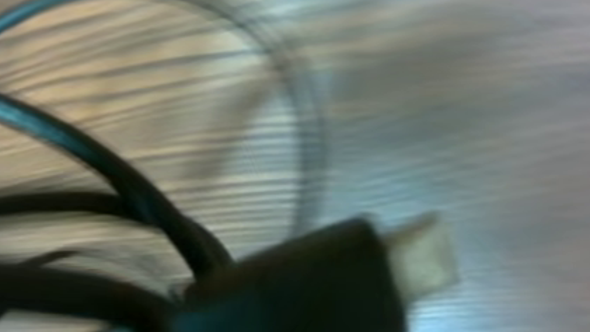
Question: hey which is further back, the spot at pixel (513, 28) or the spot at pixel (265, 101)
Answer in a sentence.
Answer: The spot at pixel (265, 101) sits farther back.

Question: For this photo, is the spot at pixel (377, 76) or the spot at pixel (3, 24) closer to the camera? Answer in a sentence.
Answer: I'd say the spot at pixel (377, 76).

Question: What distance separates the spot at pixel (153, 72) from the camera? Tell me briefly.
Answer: 18.2 centimetres or so.

